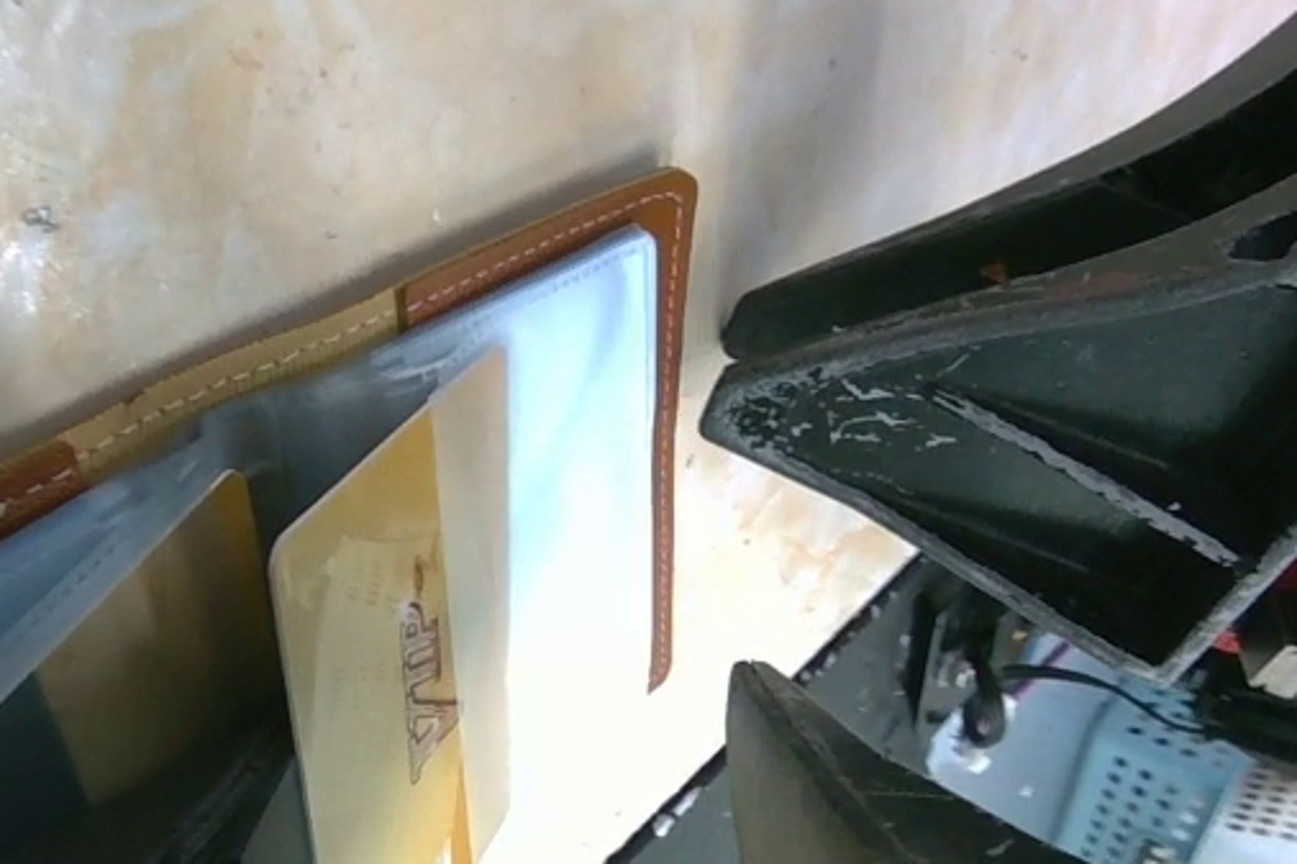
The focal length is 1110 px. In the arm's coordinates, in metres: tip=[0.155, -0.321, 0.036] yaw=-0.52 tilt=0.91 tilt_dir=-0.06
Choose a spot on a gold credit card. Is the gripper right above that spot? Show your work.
Gold credit card: pixel (390, 560)
Where the gripper would land: (467, 654)
Offset right in the picture ≈ -0.016 m
Offset up in the picture ≈ 0.024 m
Picture right, in the arm's axes = (cos(yaw), sin(yaw)) = (cos(-0.52), sin(-0.52)) = (0.868, -0.497)
Picture up, in the arm's axes = (-sin(yaw), cos(yaw)) = (0.497, 0.868)
Move = offset right * picture right + offset up * picture up = -0.016 * (0.868, -0.497) + 0.024 * (0.497, 0.868) = (-0.002, 0.029) m
Goal = tip + move = (0.155, -0.321) + (-0.002, 0.029) = (0.153, -0.292) m
Length of the move = sqrt((-0.002)^2 + 0.029^2) = 0.029 m
Lined up (within 0.02 m)? 0.029 >= 0.02, so no
